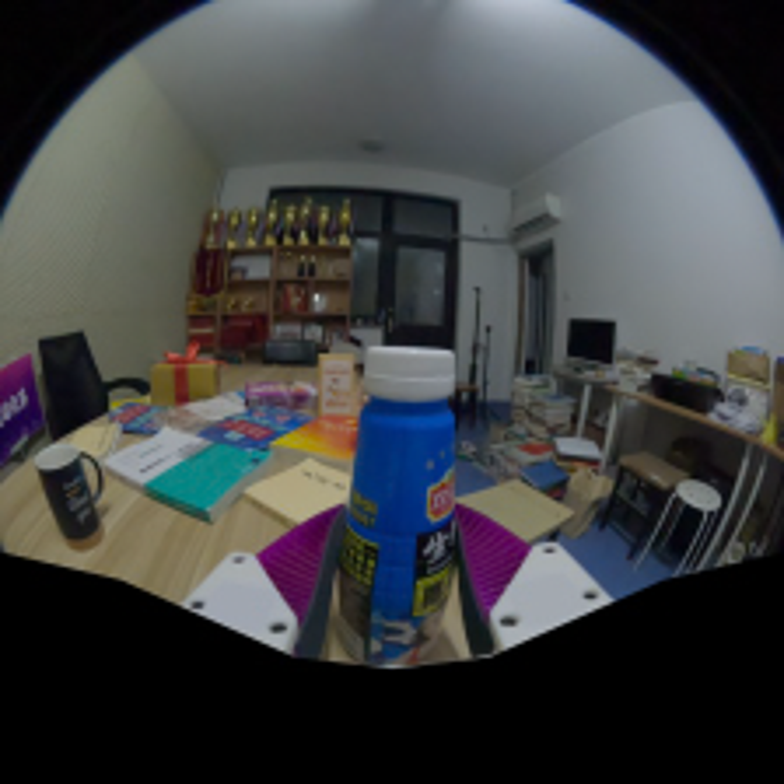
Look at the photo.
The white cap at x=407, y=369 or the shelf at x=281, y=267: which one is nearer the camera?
The white cap is in front.
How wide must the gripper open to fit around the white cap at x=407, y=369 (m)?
Best guess: 0.019 m.
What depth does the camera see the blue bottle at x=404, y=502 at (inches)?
That's 4.2 in.
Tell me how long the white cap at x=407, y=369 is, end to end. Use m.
About 0.033 m.
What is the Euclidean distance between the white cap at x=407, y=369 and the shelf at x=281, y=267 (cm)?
Approximately 334.5 cm.
